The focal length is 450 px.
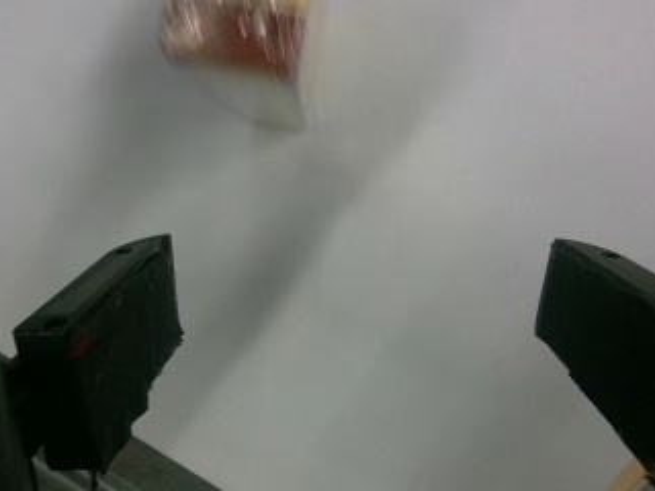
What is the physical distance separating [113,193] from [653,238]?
24.7 centimetres

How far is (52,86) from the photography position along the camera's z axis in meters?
0.19

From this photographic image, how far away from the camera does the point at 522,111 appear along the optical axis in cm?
19.4

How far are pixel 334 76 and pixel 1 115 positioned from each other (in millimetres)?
146

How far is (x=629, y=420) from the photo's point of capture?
0.08 metres

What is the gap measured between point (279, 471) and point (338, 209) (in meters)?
0.14

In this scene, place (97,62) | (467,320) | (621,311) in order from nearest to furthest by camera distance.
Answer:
(621,311) < (97,62) < (467,320)

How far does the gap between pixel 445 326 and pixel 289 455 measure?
0.332 ft

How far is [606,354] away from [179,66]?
0.18 m

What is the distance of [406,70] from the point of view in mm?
189

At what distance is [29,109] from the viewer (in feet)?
0.62

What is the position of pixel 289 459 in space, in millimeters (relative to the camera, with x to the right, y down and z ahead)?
(-19, 108, 223)

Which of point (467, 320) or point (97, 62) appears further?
point (467, 320)

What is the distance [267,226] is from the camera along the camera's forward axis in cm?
20.1

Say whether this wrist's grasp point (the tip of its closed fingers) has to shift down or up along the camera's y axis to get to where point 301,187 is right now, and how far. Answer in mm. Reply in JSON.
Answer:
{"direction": "up", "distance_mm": 33}

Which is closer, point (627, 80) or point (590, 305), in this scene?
point (590, 305)

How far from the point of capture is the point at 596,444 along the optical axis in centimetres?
22.6

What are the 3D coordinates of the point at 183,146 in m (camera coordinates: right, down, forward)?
(-0.063, -0.043, 0.193)

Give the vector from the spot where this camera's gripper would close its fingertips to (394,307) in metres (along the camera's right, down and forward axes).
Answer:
(0.024, 0.022, 0.096)

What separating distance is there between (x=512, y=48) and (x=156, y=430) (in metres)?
0.24

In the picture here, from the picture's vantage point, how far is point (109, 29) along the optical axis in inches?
7.22

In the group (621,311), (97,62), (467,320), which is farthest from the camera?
(467,320)

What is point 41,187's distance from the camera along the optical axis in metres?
0.20

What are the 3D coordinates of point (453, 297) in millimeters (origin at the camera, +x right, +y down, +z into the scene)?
(59, 24, 209)

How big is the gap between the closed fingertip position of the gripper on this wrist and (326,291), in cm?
9.5

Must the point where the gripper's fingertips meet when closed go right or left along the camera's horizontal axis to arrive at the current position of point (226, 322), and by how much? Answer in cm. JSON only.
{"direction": "left", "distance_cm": 5.5}

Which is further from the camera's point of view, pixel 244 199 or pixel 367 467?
pixel 367 467
